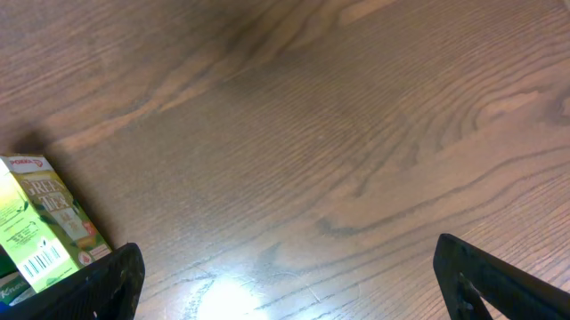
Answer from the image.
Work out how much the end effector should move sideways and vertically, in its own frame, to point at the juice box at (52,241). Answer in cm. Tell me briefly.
Go 19.0 cm left and 8.9 cm down.
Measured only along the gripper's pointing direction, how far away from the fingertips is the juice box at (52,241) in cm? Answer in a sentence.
In the gripper's forward direction, the gap from the tips to the juice box at (52,241) measures 11.2 cm.
